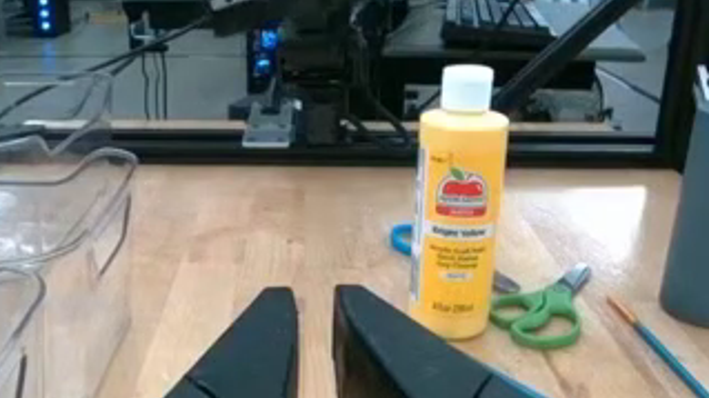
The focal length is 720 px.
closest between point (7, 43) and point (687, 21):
Point (687, 21)
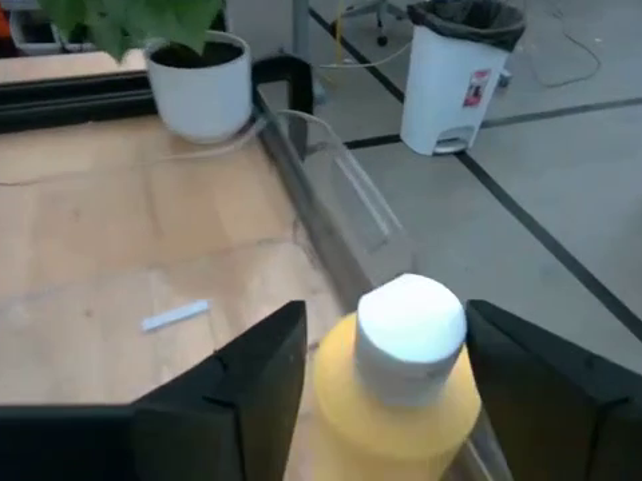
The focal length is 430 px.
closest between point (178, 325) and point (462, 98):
Point (178, 325)
